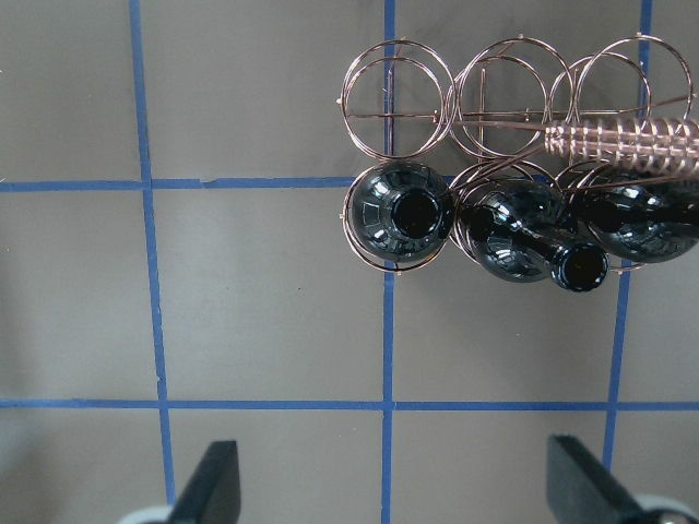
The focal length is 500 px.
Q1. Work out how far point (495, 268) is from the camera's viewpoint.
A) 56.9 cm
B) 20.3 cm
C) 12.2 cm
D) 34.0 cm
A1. D

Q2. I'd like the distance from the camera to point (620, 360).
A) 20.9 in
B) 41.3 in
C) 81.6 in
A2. A

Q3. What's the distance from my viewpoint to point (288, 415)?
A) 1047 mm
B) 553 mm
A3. B

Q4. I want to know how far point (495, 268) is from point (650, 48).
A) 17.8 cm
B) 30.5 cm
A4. B

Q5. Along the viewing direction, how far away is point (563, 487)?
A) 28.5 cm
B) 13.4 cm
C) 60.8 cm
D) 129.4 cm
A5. B

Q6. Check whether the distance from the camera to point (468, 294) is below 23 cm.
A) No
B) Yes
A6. A

